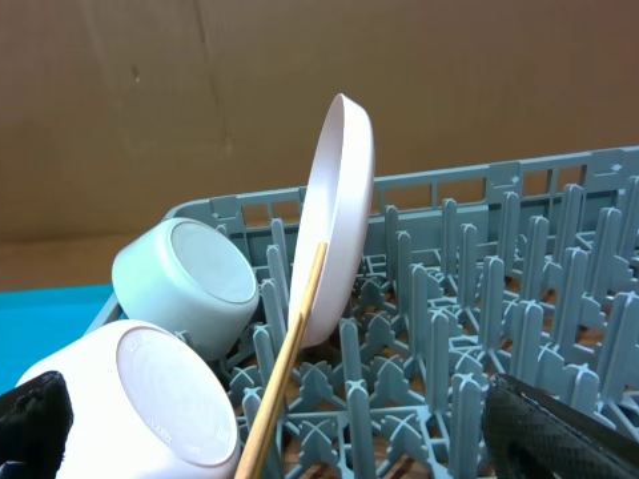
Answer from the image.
Which is the more distant of the chopstick at pixel (285, 359) and the spot at (485, 249)?
1. the spot at (485, 249)
2. the chopstick at pixel (285, 359)
=> 1.
What's the depth of the spot at (238, 310) in this frame?
1. 198 millimetres
2. 309 millimetres
3. 484 millimetres
=> 2.
Of the spot at (534, 205) and the spot at (602, 123), which one is farther from the camera?
1. the spot at (534, 205)
2. the spot at (602, 123)
=> 2.
Could you tell me how far apart the chopstick at pixel (285, 359) and the spot at (238, 310) really are?
1. 99 millimetres
2. 67 millimetres
=> 1.
